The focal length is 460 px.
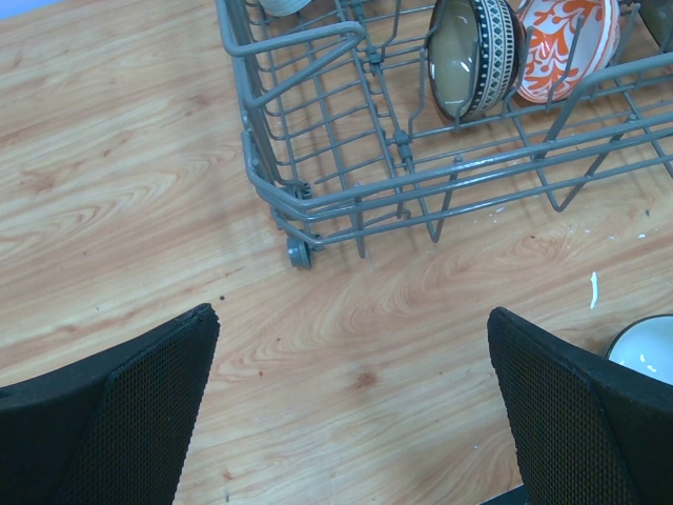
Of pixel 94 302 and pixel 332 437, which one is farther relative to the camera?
pixel 94 302

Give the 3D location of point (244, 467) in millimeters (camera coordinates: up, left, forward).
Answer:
(-168, 72, 353)

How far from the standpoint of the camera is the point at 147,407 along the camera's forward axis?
10.2cm

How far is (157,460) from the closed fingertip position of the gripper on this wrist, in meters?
0.069

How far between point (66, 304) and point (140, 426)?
0.387 meters

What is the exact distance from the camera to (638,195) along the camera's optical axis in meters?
0.409

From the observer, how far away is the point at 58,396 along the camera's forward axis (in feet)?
0.248

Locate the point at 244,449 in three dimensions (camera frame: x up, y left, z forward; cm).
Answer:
(-15.6, 7.3, 35.9)

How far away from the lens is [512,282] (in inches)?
15.33

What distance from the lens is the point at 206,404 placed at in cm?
37.6

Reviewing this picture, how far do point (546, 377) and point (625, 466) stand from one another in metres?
0.032

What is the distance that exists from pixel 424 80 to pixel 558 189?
0.175 m

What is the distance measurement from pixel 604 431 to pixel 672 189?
0.431m

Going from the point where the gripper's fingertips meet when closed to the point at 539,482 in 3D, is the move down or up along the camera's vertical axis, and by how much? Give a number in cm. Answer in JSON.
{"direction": "down", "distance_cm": 3.5}

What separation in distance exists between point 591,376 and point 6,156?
599mm

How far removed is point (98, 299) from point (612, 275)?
18.19 inches

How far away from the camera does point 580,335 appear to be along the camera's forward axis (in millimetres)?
366

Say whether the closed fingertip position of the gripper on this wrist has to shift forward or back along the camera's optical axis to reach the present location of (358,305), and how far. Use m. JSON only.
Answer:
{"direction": "forward", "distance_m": 0.247}

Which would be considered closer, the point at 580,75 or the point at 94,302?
the point at 580,75

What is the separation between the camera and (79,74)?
1.776ft

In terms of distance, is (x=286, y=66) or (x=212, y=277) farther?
(x=286, y=66)

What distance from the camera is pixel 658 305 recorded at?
0.368 metres

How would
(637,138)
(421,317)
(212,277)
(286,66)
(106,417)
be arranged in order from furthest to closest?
(286,66) → (212,277) → (421,317) → (637,138) → (106,417)

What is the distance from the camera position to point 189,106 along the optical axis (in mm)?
506

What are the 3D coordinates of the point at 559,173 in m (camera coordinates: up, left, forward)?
(0.076, -0.214, 0.426)

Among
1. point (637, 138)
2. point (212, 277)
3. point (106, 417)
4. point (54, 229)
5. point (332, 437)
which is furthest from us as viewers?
point (54, 229)

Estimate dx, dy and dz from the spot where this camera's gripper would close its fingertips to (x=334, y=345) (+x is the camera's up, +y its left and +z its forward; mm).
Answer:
(-59, 6, 235)
